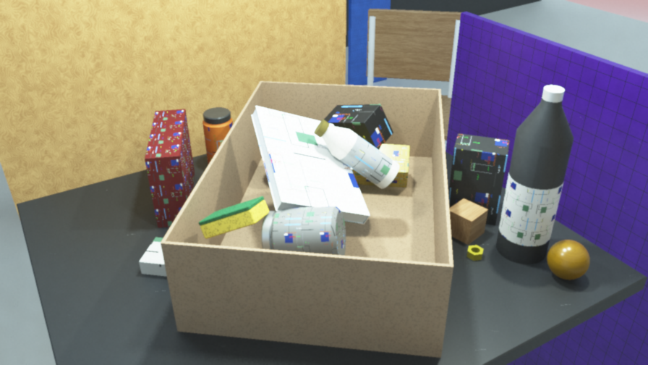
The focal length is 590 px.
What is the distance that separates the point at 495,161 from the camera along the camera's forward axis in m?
1.063

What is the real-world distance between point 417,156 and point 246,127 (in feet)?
1.340

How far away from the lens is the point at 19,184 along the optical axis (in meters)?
1.378

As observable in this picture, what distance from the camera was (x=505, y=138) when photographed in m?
1.596

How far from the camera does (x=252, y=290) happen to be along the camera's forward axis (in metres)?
0.838

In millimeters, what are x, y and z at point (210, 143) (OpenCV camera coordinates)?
(-246, -83, 1267)

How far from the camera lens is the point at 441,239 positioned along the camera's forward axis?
3.038 feet

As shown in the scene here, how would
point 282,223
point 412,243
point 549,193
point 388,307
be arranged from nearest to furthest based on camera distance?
point 388,307, point 282,223, point 549,193, point 412,243

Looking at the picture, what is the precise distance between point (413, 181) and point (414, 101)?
0.176 meters

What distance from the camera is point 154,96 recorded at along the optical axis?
1.450 meters

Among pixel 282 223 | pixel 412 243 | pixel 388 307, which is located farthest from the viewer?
pixel 412 243

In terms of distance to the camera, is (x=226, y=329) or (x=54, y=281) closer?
(x=226, y=329)

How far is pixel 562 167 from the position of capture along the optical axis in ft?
3.075

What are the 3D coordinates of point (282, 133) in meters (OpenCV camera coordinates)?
(-0.073, -0.086, 1.036)

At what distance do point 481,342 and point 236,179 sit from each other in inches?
21.84

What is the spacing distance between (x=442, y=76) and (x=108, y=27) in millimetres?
1735

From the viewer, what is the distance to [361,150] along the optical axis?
102.8 centimetres

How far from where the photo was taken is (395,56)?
2701mm

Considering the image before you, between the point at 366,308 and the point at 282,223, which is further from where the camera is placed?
the point at 282,223

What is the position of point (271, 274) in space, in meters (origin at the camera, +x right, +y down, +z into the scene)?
(-0.073, 0.128, 0.818)

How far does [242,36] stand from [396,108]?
465 millimetres

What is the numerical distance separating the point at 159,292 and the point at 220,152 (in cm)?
26.2
